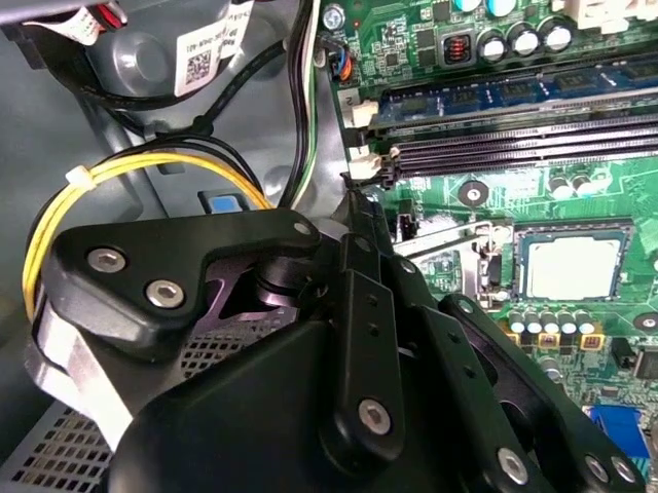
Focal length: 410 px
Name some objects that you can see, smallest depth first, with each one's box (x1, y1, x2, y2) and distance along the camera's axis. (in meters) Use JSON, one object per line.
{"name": "white cable tag", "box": [174, 20, 226, 97], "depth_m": 0.076}
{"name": "white cable tag", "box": [221, 0, 254, 59], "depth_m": 0.082}
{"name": "white cable tag", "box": [23, 7, 102, 46], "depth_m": 0.100}
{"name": "white cable tag", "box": [65, 165, 97, 191], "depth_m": 0.113}
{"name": "yellow cable", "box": [23, 153, 273, 320], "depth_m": 0.124}
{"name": "green motherboard", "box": [323, 0, 657, 98], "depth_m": 0.139}
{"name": "black cable", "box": [154, 134, 263, 193], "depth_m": 0.139}
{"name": "black cable", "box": [26, 138, 263, 252], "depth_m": 0.145}
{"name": "black cable", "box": [278, 0, 313, 207], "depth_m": 0.145}
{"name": "silver capacitor", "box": [548, 176, 574, 200], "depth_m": 0.155}
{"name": "green motherboard", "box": [371, 157, 658, 429], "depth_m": 0.162}
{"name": "black cable", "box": [106, 40, 285, 138], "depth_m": 0.183}
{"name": "silver capacitor", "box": [575, 310, 595, 335], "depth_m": 0.188}
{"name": "silver capacitor", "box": [557, 310, 577, 335], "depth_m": 0.188}
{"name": "silver capacitor", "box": [540, 310, 559, 334], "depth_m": 0.192}
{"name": "silver capacitor", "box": [523, 310, 542, 334], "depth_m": 0.192}
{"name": "silver capacitor", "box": [508, 310, 525, 334], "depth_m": 0.196}
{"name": "silver capacitor", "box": [539, 357, 563, 383], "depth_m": 0.213}
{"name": "blue connector", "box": [589, 405, 651, 480], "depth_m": 0.219}

